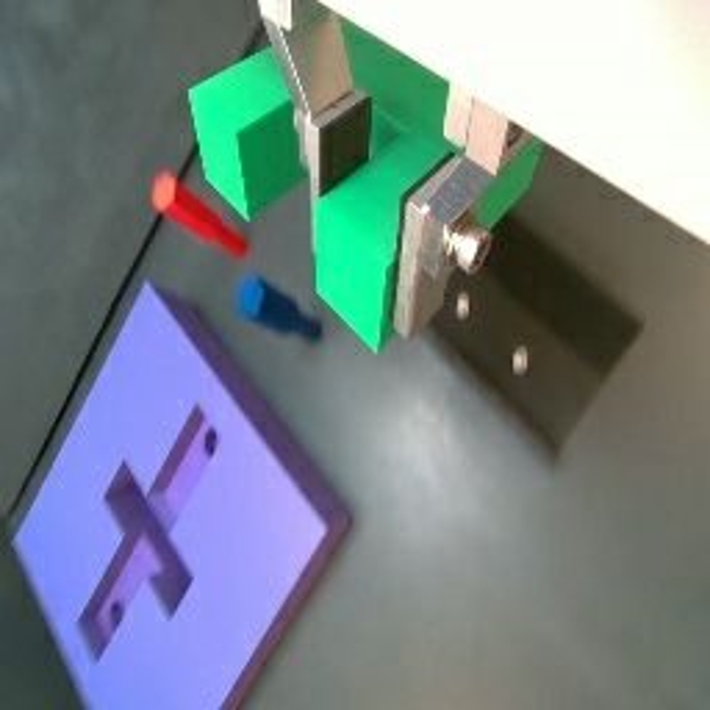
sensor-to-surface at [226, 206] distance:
16.8 in.
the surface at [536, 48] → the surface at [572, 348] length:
10.5 in.
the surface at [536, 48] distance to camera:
2.6 in.
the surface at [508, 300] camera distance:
12.5 in.
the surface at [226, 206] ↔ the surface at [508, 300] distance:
10.8 in.
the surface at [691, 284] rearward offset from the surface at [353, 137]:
5.4 in.
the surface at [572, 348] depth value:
11.7 in.
